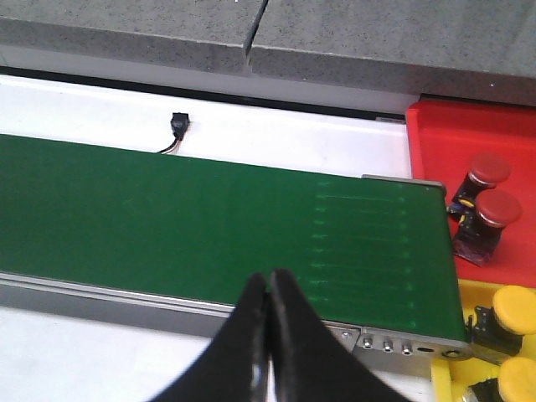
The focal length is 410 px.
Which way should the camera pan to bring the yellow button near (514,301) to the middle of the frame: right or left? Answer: Right.
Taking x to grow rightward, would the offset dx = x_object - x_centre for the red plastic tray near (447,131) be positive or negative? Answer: Positive.
